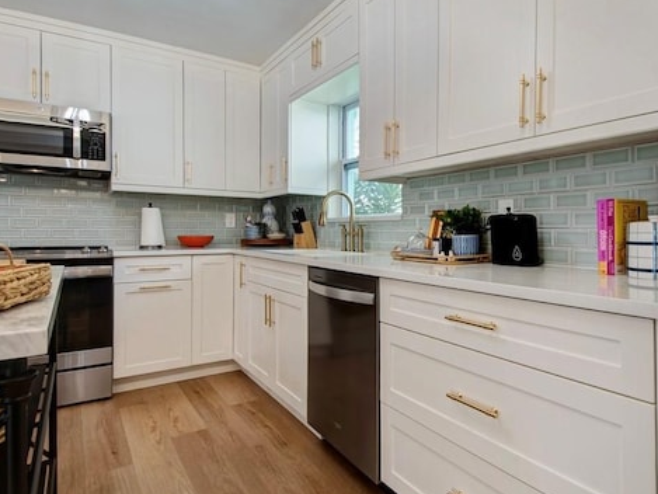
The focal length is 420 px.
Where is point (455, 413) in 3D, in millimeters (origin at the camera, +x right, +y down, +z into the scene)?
(400, 522, 1296)

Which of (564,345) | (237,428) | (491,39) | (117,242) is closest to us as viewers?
(564,345)

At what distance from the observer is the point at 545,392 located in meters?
1.02

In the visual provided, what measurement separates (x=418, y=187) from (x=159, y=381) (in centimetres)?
225

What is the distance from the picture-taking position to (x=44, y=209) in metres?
3.27

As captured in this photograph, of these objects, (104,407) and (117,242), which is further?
(117,242)

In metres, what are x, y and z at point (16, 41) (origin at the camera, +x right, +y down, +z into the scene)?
(-2.00, -1.33, 2.93)

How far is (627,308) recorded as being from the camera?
833mm

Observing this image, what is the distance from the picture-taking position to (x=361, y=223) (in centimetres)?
285

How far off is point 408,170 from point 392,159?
13 centimetres

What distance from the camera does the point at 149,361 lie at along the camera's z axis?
300 centimetres

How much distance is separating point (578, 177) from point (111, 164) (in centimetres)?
299

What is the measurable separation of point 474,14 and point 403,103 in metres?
0.51

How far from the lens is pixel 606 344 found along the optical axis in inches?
35.1

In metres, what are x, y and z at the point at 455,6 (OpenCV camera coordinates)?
(0.52, -0.99, 1.70)

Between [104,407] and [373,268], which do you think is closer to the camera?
[373,268]

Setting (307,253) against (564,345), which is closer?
(564,345)

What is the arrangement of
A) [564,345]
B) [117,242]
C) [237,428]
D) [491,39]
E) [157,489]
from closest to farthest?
[564,345]
[491,39]
[157,489]
[237,428]
[117,242]

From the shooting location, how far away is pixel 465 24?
166cm

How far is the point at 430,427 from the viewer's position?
139 centimetres

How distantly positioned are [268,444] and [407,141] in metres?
1.65

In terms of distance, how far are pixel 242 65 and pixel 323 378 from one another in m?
2.77

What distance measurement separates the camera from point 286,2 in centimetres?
259
